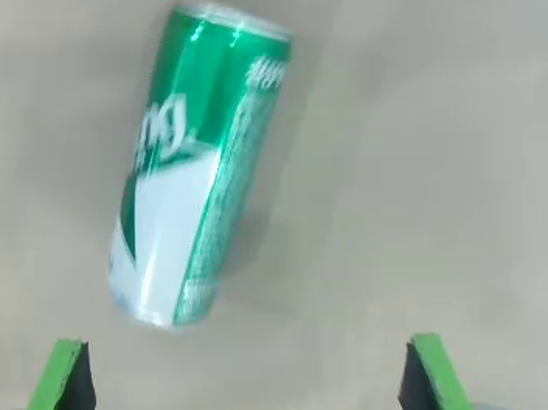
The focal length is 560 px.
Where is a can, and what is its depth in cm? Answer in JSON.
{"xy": [224, 56], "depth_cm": 20.2}
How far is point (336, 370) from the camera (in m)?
0.280
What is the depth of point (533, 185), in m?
0.233
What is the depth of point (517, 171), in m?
0.233
